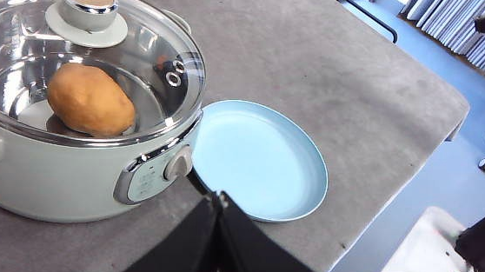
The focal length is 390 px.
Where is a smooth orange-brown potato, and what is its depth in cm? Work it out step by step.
Pixel: (85, 97)
Edge pixels: (67, 125), (112, 79)
Span in pixels = √((112 − 67)² + (125 − 79)²) = 64 px
Physical span ≈ 6.3 cm
Distance = focal length × physical span ÷ span in pixels = 390 × 6.3 ÷ 64 = 38.4 cm
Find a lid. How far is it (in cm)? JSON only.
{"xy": [0, 54], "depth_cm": 40.7}
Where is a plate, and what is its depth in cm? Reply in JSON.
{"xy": [254, 155], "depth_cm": 53.8}
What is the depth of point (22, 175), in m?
0.315
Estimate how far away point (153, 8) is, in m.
0.467
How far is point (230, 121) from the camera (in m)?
0.570
